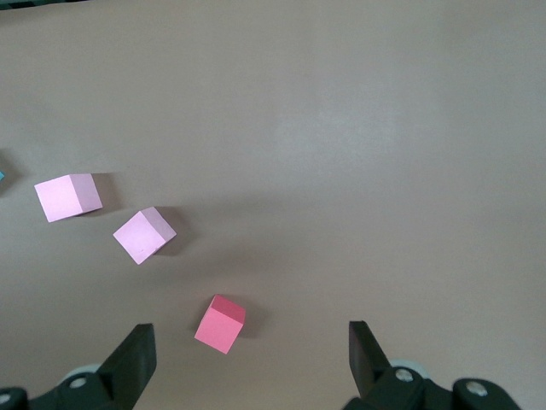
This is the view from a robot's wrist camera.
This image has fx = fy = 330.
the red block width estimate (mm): 64
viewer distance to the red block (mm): 529
